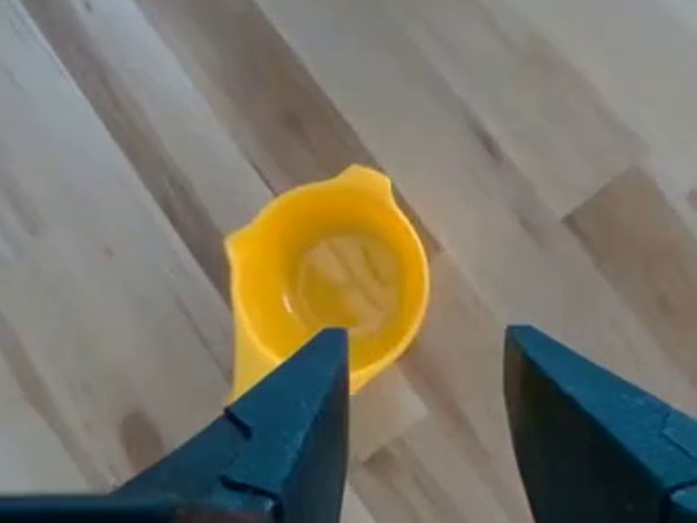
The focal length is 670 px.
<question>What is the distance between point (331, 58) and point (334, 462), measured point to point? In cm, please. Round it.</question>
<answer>23</answer>
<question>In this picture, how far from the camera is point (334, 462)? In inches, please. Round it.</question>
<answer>3</answer>
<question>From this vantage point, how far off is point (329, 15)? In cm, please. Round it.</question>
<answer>29</answer>
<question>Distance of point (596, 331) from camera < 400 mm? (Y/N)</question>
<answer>Y.</answer>
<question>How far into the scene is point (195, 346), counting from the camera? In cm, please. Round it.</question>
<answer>29</answer>
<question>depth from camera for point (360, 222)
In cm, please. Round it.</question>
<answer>26</answer>
